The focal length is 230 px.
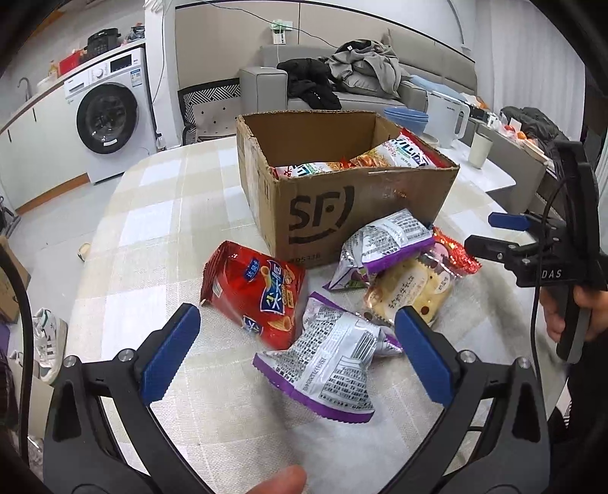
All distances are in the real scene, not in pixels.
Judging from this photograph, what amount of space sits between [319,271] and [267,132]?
9.06 inches

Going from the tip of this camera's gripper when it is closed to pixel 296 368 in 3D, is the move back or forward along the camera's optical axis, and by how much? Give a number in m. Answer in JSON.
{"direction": "forward", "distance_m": 0.041}

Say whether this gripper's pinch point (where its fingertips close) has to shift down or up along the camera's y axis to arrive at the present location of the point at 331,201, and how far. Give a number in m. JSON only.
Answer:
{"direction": "up", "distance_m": 0.071}

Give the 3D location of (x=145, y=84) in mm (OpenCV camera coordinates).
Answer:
(-1299, -1310, 1350)

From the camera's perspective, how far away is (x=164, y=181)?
458 mm

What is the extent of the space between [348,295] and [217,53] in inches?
110.48

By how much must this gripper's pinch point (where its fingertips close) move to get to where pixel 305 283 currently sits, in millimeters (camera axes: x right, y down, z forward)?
(11, 22, 160)

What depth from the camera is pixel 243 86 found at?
1.987 metres

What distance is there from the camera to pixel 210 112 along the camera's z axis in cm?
239.7

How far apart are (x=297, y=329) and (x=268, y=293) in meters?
0.059

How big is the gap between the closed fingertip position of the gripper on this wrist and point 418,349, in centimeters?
7.3

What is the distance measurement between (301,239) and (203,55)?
9.036 feet

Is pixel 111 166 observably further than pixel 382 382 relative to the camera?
Yes

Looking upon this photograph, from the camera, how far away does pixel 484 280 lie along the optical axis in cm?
26.4

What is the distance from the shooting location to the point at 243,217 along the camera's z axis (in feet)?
1.230

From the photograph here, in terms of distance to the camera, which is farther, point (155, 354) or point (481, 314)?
point (481, 314)

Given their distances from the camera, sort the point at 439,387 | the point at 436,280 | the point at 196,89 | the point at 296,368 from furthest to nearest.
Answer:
the point at 196,89
the point at 436,280
the point at 296,368
the point at 439,387

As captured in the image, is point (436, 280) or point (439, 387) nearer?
point (439, 387)

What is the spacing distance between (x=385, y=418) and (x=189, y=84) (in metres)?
2.990

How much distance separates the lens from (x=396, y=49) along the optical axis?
205.7 centimetres

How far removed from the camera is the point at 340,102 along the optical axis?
5.759 ft

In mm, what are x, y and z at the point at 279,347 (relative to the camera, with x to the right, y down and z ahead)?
(-18, 107, 210)

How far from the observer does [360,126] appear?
1.269 ft

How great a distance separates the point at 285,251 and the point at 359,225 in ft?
0.308

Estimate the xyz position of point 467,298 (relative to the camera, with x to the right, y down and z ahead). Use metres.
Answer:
(0.226, 0.080, 0.242)

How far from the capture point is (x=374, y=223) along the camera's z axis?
24.4 centimetres

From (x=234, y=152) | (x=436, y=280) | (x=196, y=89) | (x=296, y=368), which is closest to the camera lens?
(x=296, y=368)
